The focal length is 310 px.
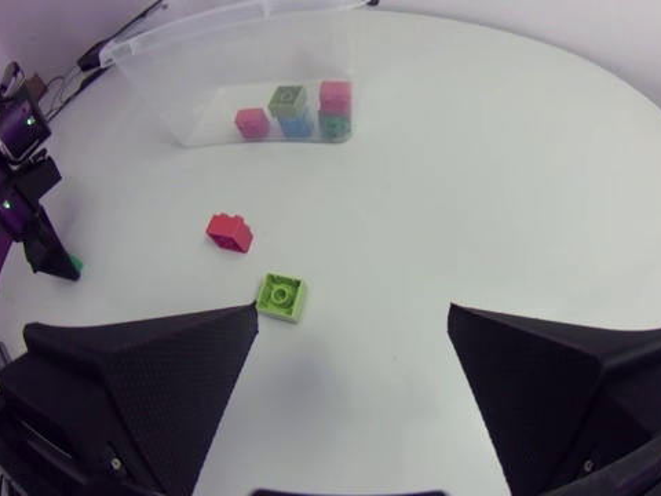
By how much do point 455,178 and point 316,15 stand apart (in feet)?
0.652

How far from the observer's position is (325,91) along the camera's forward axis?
10.31 inches

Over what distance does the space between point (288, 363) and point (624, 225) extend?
37.0cm

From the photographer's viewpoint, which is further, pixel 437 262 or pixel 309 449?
pixel 437 262

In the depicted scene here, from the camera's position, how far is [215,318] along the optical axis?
0.252 ft

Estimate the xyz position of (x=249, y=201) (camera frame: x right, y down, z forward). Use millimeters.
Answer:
(-83, -46, 311)

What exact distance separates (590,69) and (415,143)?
0.439 meters

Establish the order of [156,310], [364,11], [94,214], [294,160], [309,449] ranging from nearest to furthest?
[309,449]
[156,310]
[294,160]
[94,214]
[364,11]

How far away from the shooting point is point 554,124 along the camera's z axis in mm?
302

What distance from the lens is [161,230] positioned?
316mm

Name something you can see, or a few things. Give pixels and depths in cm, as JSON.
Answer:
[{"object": "lime-green brick", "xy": [282, 294], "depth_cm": 25.0}]

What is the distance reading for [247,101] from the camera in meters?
0.282

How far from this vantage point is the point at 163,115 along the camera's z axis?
0.311 meters

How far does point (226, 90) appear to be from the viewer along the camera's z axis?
26.8 centimetres

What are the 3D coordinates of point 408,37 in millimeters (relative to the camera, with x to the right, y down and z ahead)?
(124, -351, 426)

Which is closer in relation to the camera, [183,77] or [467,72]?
[183,77]

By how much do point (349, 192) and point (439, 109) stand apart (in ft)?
0.535

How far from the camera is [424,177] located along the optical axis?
0.292m
